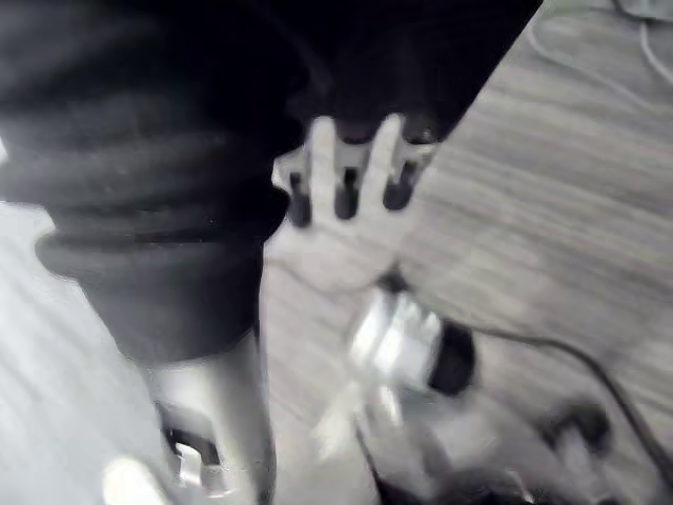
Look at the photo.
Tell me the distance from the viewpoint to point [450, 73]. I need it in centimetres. Around 8.4 cm
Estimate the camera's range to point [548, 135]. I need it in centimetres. Around 52.6 cm
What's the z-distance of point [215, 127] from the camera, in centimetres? Around 4.8 cm
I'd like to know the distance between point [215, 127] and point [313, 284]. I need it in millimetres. Around 567 mm
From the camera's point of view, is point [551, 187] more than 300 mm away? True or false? True
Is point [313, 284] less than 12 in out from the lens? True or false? False
